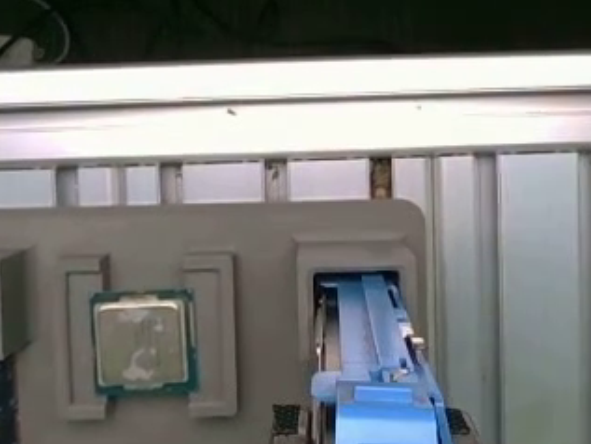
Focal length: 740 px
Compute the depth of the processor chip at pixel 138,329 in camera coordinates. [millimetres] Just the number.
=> 261
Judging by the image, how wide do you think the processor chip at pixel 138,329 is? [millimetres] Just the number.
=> 34
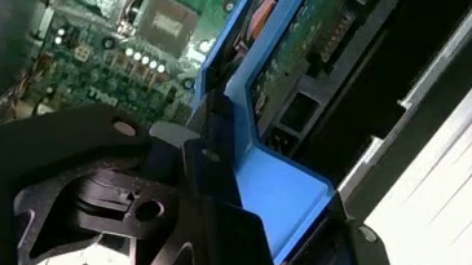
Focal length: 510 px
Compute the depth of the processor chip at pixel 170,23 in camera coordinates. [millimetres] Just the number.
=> 419
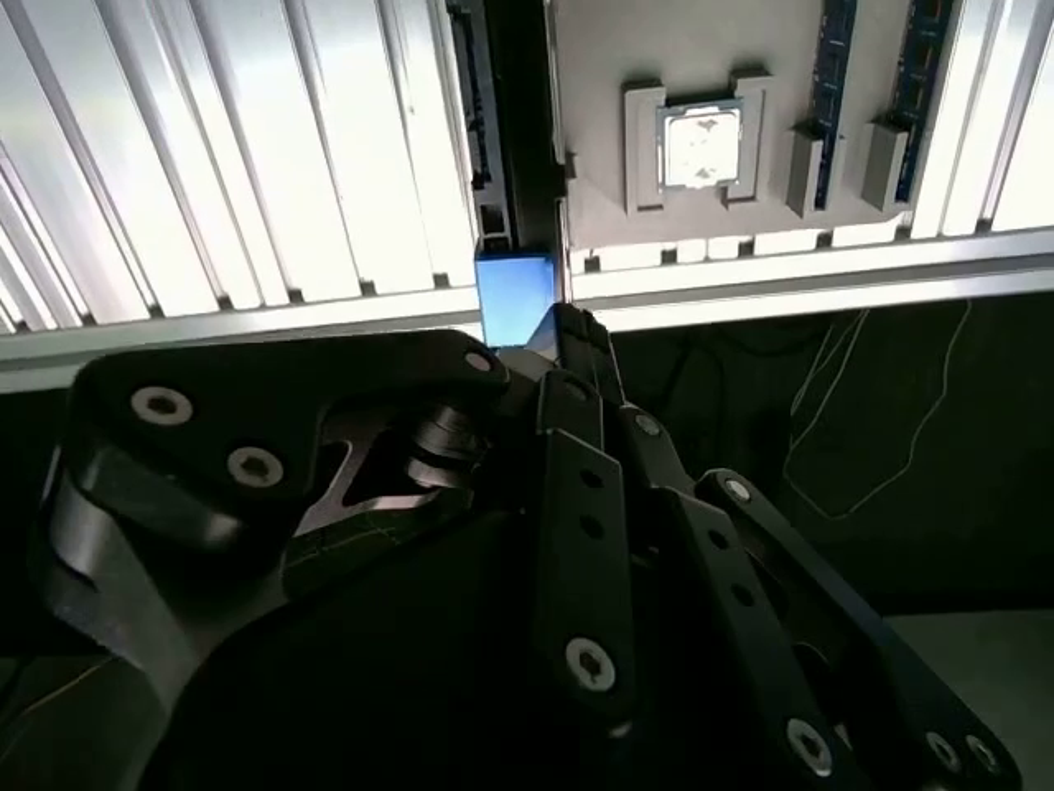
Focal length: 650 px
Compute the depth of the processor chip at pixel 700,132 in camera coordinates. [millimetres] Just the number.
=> 284
